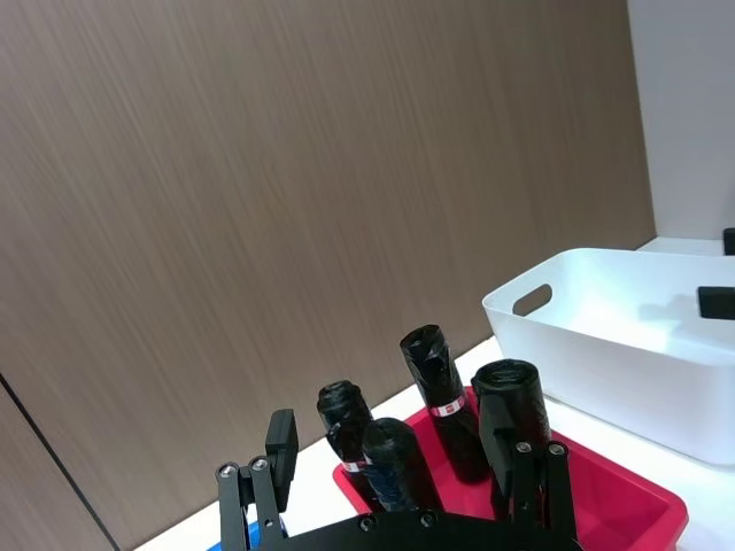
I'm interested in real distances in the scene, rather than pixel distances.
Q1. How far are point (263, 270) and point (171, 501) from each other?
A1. ~29.7 cm

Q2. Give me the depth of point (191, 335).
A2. ~52.4 cm

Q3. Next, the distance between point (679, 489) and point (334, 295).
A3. ~40.6 cm

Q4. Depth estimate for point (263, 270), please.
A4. ~55.1 cm

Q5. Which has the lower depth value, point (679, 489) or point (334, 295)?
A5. Point (679, 489)

